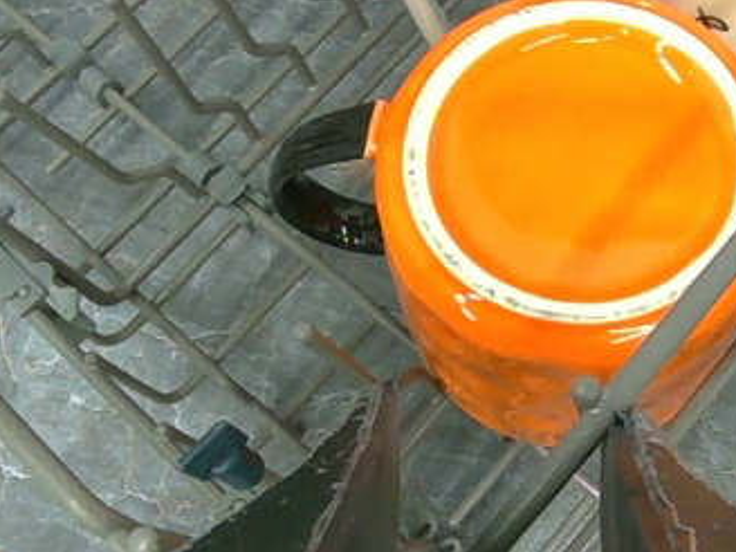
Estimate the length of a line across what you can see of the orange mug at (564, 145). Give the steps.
True size ≈ 8.3 cm
Edge pixels: (404, 306), (690, 20)
Size in the image = √((690 - 404)² + (306 - 20)²) = 404 px
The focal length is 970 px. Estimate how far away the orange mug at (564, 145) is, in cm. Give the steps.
Depth = focal length × true size / size in the image = 970 × 8.3 / 404 = 19.9 cm
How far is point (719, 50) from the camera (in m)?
0.20
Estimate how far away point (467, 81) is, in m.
0.20
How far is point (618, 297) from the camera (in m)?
0.18
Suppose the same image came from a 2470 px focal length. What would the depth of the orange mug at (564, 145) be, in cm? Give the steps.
Depth = focal length × true size / size in the image = 2470 × 8.3 / 404 = 50.7 cm
